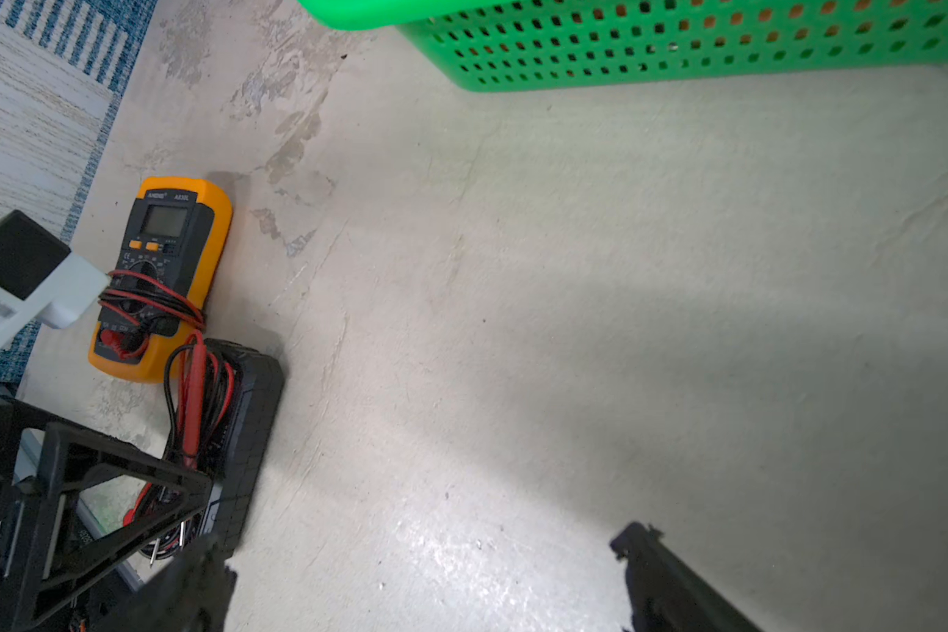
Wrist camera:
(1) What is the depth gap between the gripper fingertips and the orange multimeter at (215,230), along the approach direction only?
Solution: Approx. 24.0 cm
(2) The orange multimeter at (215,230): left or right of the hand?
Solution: Left
